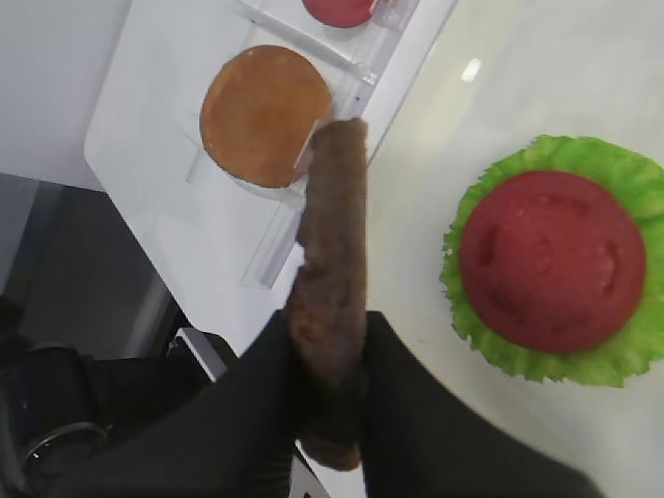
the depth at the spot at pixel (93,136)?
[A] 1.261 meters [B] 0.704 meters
[B] 0.704 meters
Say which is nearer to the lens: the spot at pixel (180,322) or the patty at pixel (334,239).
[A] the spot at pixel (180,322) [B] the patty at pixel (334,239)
[B] the patty at pixel (334,239)
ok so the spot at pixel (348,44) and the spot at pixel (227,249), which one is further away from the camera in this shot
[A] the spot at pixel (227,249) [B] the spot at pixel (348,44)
[A] the spot at pixel (227,249)
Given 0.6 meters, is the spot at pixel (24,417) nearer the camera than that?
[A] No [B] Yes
[B] Yes
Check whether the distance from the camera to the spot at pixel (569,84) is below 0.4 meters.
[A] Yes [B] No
[A] Yes
